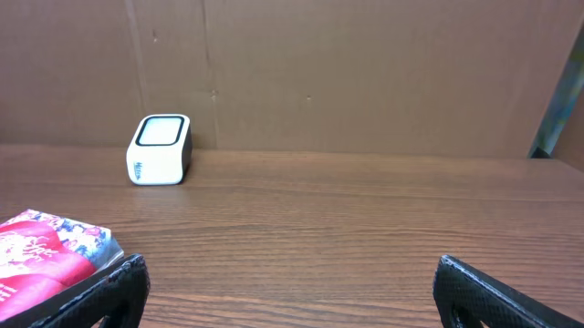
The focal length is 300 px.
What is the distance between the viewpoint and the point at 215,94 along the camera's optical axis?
1.973 ft

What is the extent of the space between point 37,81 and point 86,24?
17.3cm

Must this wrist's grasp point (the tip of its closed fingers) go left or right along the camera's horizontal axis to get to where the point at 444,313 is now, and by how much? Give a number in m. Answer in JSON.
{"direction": "right", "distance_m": 0.047}

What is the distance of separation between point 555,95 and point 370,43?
0.386m

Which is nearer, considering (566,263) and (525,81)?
(566,263)

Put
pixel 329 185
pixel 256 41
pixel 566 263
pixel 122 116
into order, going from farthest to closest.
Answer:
pixel 122 116 → pixel 256 41 → pixel 329 185 → pixel 566 263

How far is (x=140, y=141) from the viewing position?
0.500 meters

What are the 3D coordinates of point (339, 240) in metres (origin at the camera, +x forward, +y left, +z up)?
(0.383, -0.065, -0.101)

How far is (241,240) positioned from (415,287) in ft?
0.689

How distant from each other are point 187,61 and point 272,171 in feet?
0.894

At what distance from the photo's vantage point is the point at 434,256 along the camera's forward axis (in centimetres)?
35.8

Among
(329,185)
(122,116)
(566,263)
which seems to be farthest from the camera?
(122,116)

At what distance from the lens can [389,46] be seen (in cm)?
54.9

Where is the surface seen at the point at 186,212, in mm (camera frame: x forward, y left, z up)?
(432, 150, -73)

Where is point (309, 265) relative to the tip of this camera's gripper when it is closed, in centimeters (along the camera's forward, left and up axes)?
(24.7, -2.4, -8.4)

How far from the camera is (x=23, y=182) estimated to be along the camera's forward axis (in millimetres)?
505

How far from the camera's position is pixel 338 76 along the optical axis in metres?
0.575

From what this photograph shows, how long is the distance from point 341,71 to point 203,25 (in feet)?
0.895

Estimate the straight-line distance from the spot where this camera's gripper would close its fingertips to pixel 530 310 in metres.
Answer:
0.061

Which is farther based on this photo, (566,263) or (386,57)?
(386,57)

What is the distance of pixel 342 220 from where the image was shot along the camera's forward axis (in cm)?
42.2

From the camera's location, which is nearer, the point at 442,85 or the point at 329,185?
the point at 329,185

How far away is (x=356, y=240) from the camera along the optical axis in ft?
1.257

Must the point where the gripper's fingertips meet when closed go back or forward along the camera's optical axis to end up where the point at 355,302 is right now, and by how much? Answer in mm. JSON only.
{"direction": "forward", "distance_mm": 203}

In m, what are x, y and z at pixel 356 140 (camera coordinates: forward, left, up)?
(0.631, -0.142, 0.047)

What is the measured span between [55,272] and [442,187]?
0.537 metres

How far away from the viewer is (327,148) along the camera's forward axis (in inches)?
25.23
